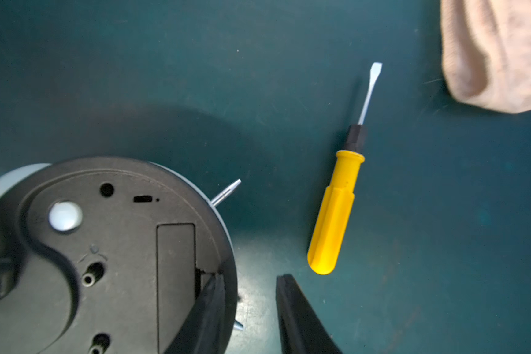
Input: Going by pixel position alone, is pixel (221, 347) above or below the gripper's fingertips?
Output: below
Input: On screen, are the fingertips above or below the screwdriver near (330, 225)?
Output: below
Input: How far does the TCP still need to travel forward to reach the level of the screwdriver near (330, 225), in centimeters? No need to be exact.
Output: 5
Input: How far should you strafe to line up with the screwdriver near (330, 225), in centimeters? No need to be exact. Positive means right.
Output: 6
